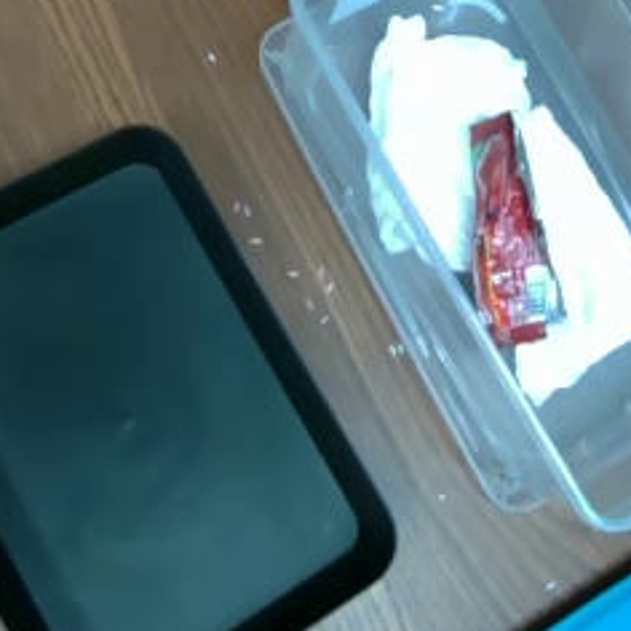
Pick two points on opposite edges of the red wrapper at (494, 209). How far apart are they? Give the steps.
Physical span ≈ 12.8 cm
Endpoints: (473, 127), (529, 339)
Apparent span = √((529 - 473)² + (339 - 127)²) = 219 px
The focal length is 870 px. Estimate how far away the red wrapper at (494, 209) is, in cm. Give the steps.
Distance = focal length · physical span / apparent span = 870 · 12.8 / 219 = 50.8 cm
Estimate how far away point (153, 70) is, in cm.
51.2
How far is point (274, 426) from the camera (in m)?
0.481
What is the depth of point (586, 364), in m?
0.525
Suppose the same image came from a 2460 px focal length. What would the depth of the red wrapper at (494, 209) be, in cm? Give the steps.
Distance = focal length · physical span / apparent span = 2460 · 12.8 / 219 = 143.8 cm
